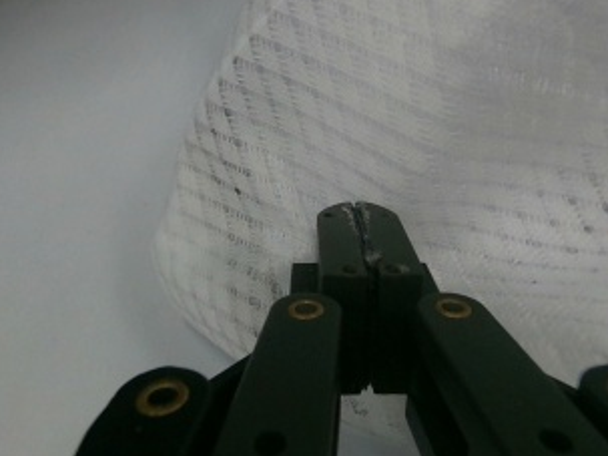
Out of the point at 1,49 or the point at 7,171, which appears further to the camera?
the point at 1,49

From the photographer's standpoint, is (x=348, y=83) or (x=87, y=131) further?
(x=87, y=131)

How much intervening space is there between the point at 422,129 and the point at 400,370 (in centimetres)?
8.7

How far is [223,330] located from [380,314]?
50 millimetres

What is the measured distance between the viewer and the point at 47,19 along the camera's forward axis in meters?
0.22

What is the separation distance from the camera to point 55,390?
14.2 cm

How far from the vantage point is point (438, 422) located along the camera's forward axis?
2.66 inches

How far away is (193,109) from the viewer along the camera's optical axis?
0.17 metres

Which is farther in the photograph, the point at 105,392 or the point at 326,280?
the point at 105,392

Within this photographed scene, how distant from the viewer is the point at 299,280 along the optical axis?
0.10 meters

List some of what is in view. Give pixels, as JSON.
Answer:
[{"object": "cloth", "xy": [526, 137]}]

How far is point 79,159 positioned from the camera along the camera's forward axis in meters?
0.18

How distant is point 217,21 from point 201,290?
0.12 m

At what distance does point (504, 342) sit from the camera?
6.4 cm

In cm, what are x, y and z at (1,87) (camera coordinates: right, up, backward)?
(-14.0, 6.5, -20.8)

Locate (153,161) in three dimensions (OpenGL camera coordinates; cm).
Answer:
(-5.6, 2.5, -16.5)

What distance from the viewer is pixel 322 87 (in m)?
0.15

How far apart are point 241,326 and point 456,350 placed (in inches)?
2.48
